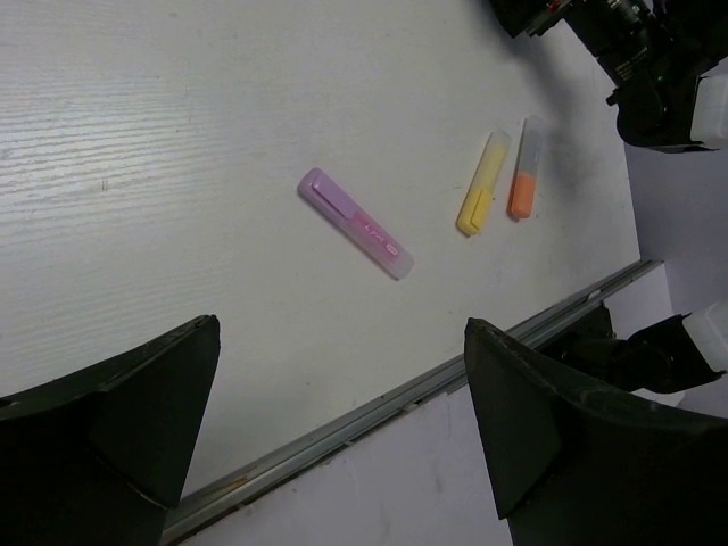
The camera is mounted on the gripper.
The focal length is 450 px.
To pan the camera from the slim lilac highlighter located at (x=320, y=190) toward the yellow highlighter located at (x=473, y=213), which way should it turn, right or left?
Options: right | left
right
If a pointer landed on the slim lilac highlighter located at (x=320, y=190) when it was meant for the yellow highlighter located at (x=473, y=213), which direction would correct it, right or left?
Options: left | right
right
